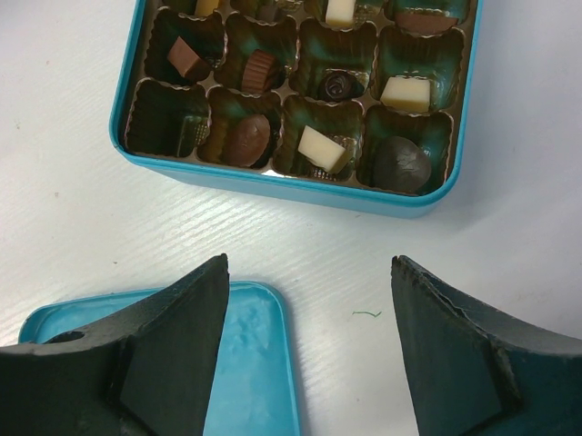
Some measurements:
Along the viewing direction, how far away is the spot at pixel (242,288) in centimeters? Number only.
24.7
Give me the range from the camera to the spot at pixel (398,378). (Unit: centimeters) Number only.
22.2
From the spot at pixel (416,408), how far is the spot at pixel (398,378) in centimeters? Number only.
11.7
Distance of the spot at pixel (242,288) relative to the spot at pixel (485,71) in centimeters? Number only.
19.8
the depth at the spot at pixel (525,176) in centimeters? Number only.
21.8
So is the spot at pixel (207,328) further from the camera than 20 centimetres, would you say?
no
